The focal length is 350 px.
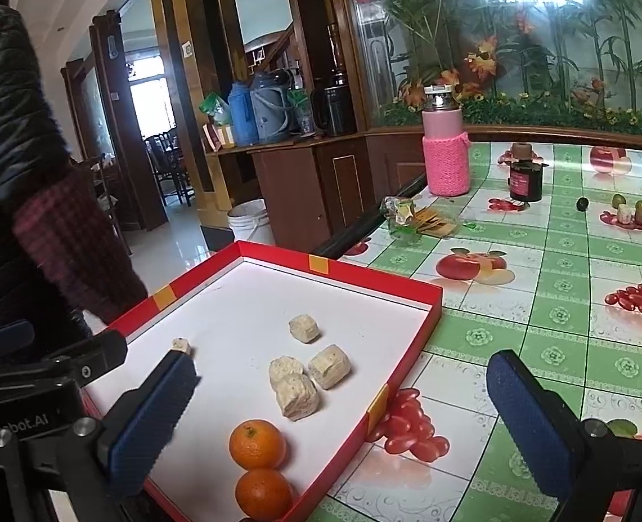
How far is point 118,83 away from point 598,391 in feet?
13.118

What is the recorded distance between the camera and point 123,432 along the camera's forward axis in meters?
0.066

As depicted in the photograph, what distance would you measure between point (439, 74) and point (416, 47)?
6.38 inches

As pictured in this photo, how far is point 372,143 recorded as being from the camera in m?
1.492

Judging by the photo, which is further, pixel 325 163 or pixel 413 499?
pixel 325 163

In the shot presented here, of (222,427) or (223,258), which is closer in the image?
(222,427)

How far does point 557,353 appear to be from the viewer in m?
0.220

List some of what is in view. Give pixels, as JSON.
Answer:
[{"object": "red-rimmed tray", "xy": [417, 335]}]

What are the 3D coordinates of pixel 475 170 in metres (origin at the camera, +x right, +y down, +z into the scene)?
(0.308, -0.180, 0.628)

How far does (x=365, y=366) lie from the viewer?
0.254 m

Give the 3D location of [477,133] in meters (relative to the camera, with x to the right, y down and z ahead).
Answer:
(0.599, -0.492, 1.172)

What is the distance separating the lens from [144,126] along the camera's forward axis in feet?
12.350

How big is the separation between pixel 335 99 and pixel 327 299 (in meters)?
1.332

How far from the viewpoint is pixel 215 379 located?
0.263 metres

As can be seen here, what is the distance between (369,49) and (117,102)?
285.4 cm

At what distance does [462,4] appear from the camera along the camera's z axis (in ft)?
3.316

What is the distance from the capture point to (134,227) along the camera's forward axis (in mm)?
3556

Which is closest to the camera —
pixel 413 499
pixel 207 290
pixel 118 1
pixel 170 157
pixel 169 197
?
pixel 413 499
